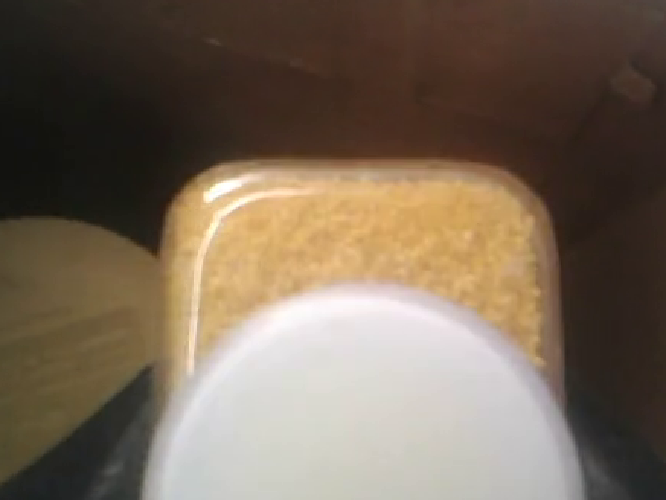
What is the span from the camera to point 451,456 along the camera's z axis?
69mm

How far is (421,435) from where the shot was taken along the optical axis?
0.226 ft

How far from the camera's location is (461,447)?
6.9cm

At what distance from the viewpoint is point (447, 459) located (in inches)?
2.69

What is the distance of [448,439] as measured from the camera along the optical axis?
0.227 feet

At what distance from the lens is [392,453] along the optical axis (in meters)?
0.068

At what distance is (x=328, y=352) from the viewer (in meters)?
0.071
